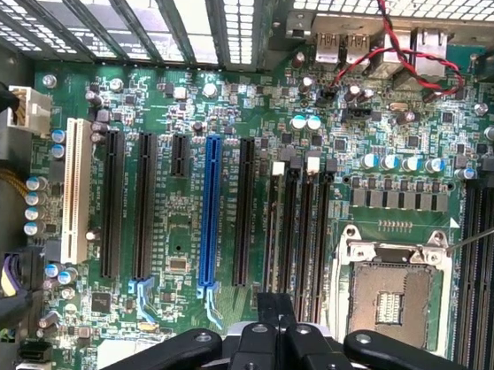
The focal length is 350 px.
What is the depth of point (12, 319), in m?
0.16
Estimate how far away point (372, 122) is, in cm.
21.8
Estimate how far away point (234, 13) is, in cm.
14.6
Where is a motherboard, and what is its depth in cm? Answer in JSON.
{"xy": [195, 191], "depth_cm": 21.9}
